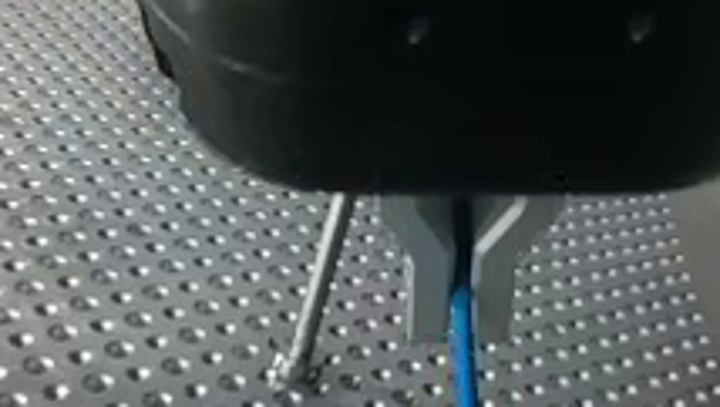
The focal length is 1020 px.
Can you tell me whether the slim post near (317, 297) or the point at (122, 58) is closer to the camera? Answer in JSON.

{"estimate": "slim post near (317, 297)"}

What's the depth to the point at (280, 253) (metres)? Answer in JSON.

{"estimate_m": 0.434}

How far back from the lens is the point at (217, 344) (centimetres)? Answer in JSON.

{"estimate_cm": 36.5}

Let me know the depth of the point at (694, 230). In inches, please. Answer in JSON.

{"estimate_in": 22.6}

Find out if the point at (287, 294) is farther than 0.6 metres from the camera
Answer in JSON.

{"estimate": false}

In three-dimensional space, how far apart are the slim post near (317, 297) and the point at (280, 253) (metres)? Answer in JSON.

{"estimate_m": 0.089}

